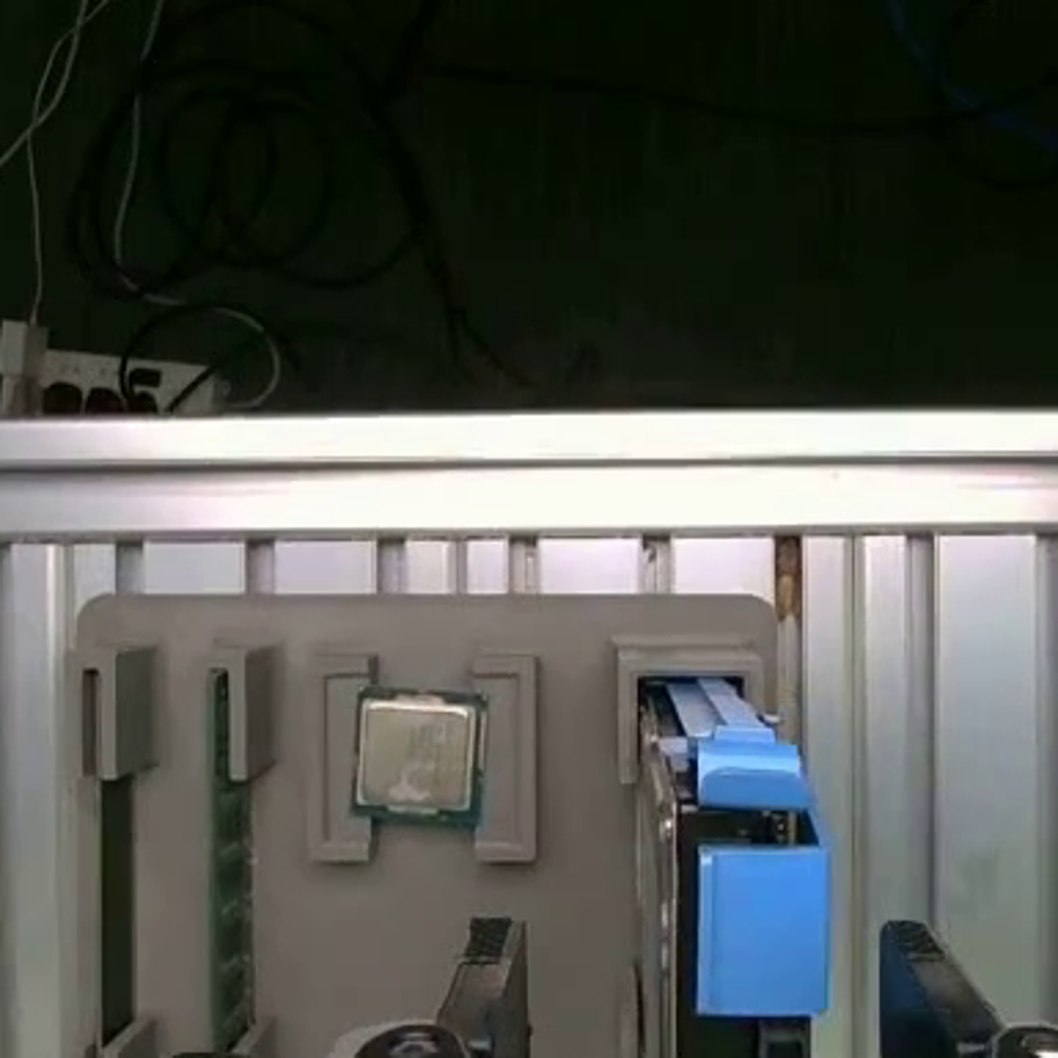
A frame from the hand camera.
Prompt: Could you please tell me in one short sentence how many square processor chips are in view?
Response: There is one square processor chip in view.

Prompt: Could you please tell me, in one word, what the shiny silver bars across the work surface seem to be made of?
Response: Metal

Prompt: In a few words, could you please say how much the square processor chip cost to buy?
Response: Sorry, the photo can't tell.

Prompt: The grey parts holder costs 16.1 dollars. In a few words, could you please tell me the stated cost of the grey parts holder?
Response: 16.1 dollars

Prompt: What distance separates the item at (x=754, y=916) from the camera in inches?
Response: 6.6 inches

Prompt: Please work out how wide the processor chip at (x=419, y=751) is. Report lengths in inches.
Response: 1.4 inches

